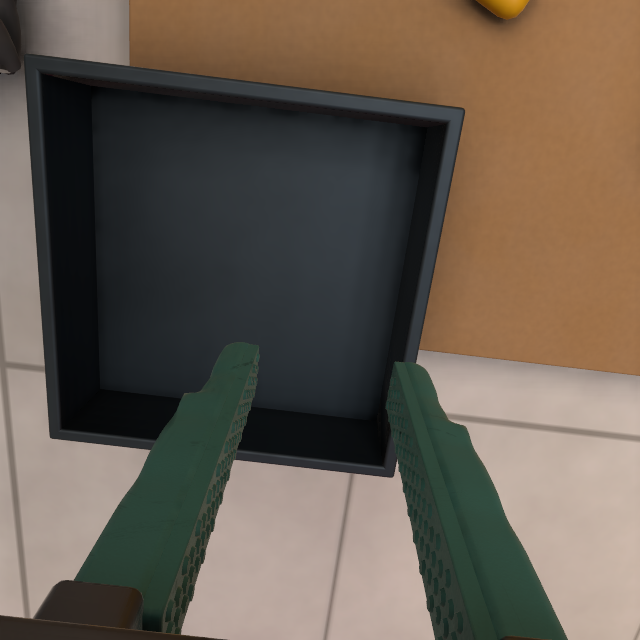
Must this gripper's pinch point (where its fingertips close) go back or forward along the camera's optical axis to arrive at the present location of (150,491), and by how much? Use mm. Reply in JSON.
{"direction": "back", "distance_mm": 76}

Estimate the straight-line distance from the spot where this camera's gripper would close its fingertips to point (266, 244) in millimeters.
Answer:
167

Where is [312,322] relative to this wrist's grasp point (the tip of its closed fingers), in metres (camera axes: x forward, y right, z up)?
(0.166, -0.006, 0.017)

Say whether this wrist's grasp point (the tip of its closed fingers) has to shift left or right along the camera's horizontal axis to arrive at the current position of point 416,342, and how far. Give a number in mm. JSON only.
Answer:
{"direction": "right", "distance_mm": 52}

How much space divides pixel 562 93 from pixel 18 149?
36.2 cm

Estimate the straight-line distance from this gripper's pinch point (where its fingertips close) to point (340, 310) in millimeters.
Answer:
165

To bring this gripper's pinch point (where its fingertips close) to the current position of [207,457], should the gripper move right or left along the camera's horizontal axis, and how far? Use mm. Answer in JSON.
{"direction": "left", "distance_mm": 24}

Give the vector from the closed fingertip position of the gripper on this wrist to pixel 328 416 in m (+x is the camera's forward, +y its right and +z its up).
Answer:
(0.185, 0.005, -0.049)

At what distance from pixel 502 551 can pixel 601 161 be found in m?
0.292

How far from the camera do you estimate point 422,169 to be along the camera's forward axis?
291 mm

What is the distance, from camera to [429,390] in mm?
146

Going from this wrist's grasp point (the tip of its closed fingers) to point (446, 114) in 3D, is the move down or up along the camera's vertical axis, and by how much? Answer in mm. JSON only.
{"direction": "up", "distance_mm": 116}

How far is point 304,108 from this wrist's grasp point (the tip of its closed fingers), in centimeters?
15.6

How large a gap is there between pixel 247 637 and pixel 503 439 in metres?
0.326

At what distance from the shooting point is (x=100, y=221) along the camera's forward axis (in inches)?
12.41

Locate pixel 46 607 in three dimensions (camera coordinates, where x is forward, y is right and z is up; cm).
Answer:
(6.5, -3.5, -3.7)

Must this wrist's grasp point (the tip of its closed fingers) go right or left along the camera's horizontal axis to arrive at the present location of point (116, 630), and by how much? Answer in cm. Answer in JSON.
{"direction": "left", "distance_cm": 2.4}

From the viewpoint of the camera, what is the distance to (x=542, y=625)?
2.93 inches

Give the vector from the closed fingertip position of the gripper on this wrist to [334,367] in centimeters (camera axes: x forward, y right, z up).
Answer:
(17.6, 0.9, -1.4)

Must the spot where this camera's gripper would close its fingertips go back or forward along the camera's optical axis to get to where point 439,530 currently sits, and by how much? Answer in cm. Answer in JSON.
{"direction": "back", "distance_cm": 7.3}
